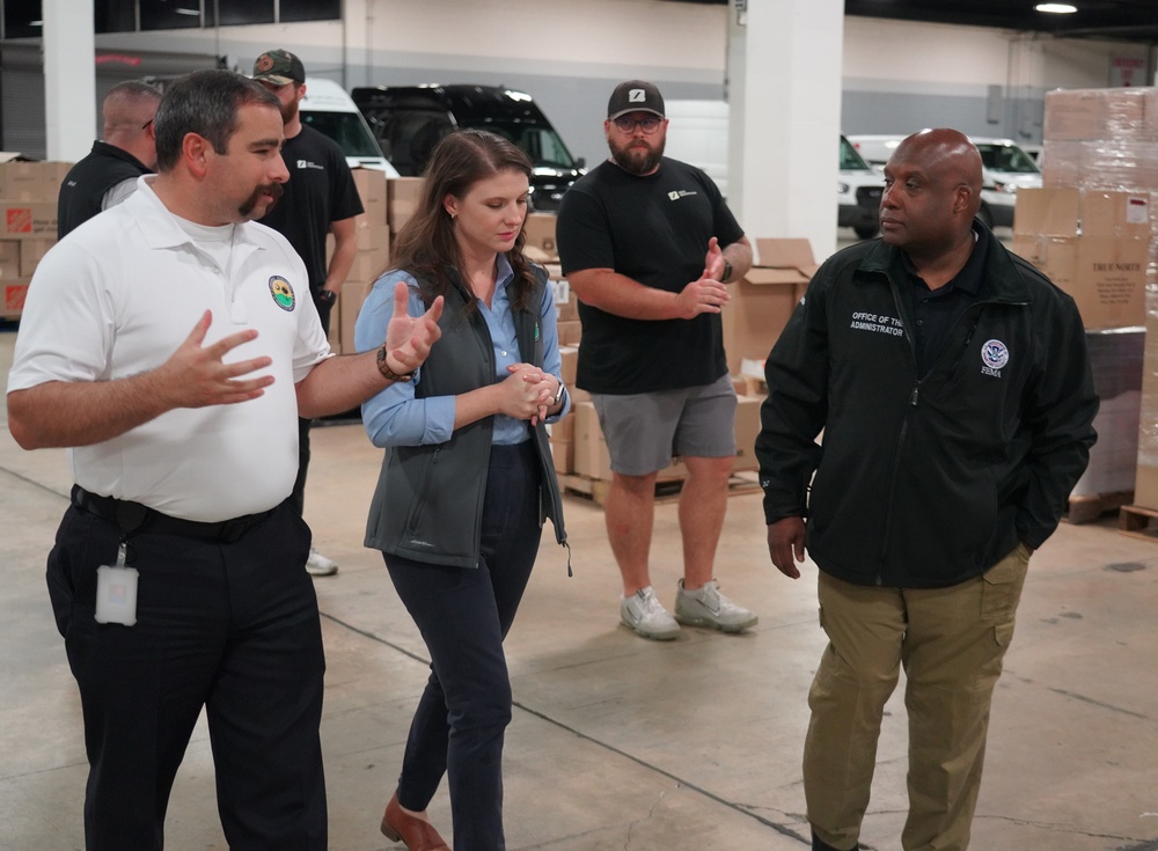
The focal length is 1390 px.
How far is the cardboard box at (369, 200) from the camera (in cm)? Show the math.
Opposite edges: (369, 168), (369, 224)
Real size ≈ 34.1 cm
Size in the image = 224 − 168 = 56 px
Depth = focal length × real size / size in the image = 1390 × 34.1 / 56 = 846.4 cm
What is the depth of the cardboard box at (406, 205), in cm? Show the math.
Opposite edges: (397, 177), (395, 235)
Real size ≈ 36.1 cm
Size in the image = √((397 − 395)² + (235 − 177)²) = 58 px
Depth = focal length × real size / size in the image = 1390 × 36.1 / 58 = 865.2 cm
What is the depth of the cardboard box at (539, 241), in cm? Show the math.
Opposite edges: (539, 212), (541, 263)
Real size ≈ 30.6 cm
Size in the image = √((541 − 539)² + (263 − 212)²) = 51 px
Depth = focal length × real size / size in the image = 1390 × 30.6 / 51 = 834.0 cm
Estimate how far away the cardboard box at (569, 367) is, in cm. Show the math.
Opposite edges: (568, 346), (568, 389)
Real size ≈ 21.6 cm
Size in the image = 389 − 346 = 43 px
Depth = focal length × real size / size in the image = 1390 × 21.6 / 43 = 698.2 cm
